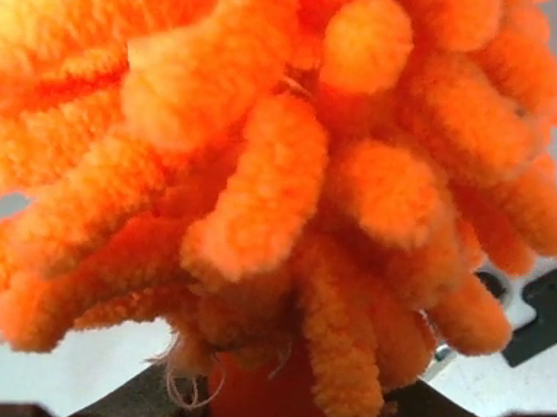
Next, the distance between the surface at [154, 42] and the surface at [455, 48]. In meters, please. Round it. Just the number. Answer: 0.03
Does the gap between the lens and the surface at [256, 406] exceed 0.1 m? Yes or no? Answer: No
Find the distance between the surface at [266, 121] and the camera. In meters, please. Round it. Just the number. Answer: 0.07
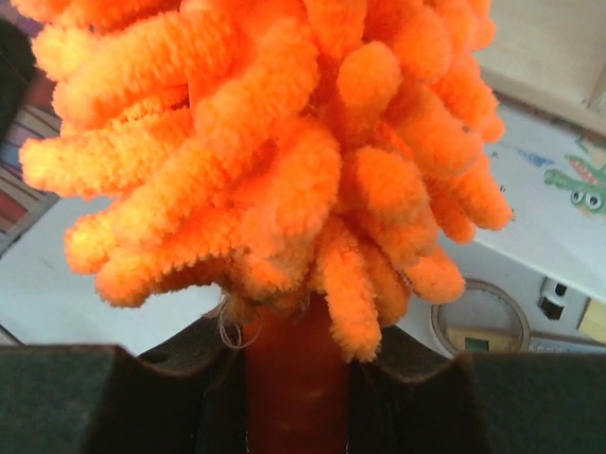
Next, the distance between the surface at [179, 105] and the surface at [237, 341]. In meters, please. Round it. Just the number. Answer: 0.05
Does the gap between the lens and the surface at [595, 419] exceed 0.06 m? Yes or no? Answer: No
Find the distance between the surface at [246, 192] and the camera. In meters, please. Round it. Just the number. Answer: 0.07
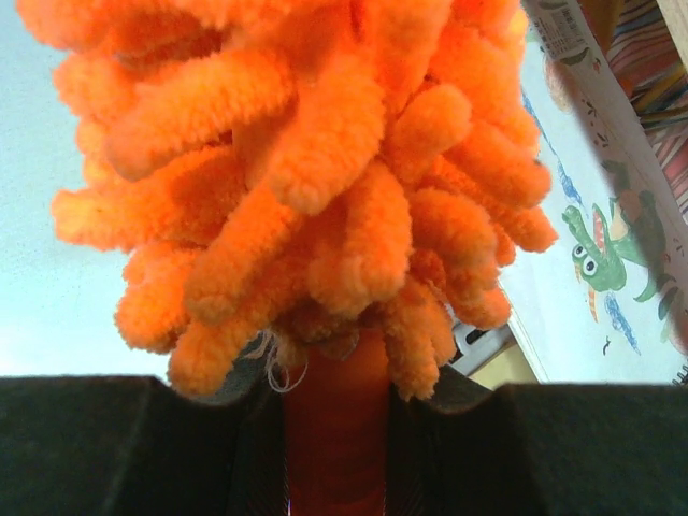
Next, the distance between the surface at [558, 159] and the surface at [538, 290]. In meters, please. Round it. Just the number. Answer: 0.09
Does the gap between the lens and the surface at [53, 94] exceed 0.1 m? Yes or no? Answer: Yes
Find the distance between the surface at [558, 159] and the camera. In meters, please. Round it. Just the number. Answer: 0.27
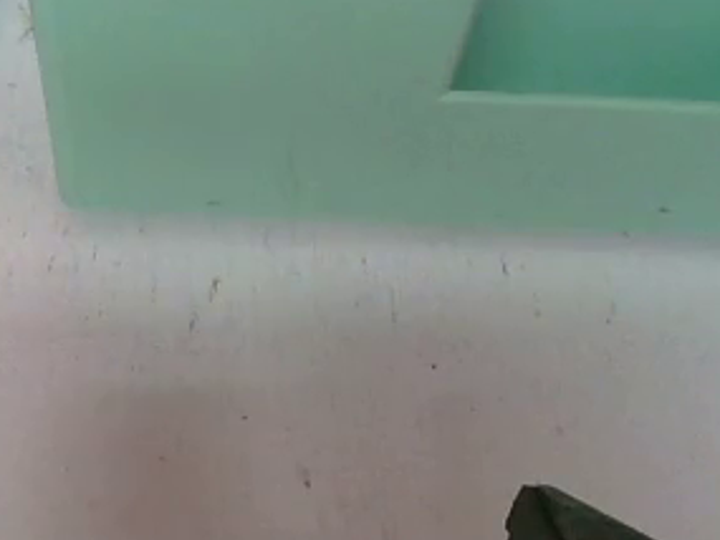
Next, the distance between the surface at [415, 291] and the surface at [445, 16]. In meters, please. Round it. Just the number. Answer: 0.07
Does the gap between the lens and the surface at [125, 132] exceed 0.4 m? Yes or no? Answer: No
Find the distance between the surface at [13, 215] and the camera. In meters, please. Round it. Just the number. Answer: 0.23
